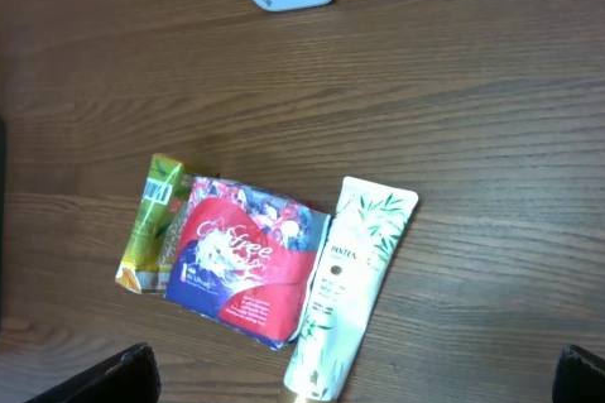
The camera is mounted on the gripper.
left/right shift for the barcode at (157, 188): left 19 centimeters
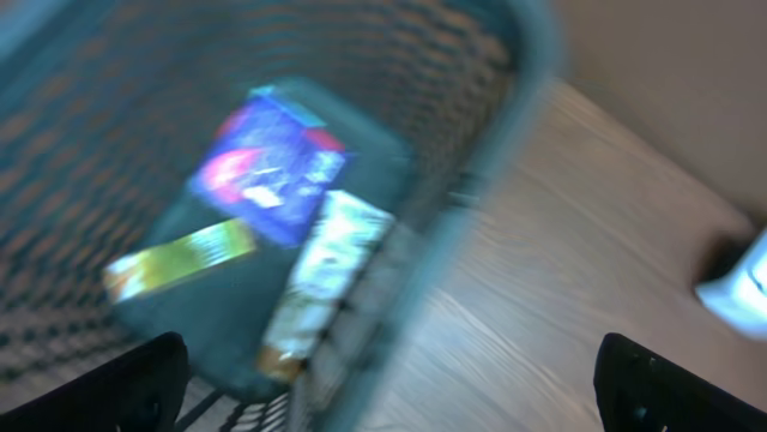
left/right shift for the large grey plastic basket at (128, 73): left 19 centimeters
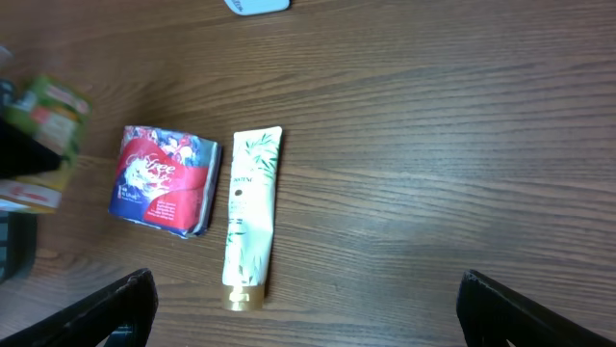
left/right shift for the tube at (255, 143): left 6 centimeters
